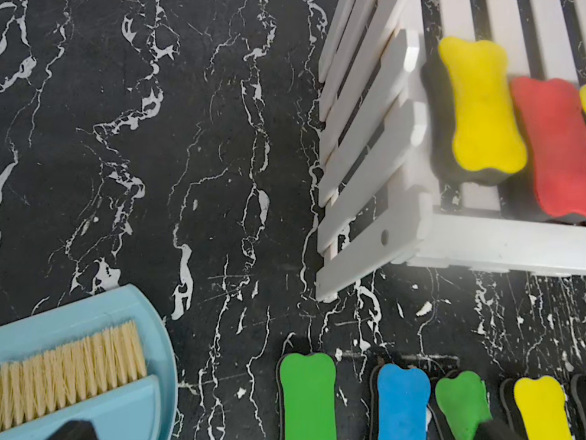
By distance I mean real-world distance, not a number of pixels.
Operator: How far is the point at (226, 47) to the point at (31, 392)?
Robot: About 29.3 cm.
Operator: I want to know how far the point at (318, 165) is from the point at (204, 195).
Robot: About 9.8 cm.
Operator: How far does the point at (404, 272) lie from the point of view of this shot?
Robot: About 32.1 cm.
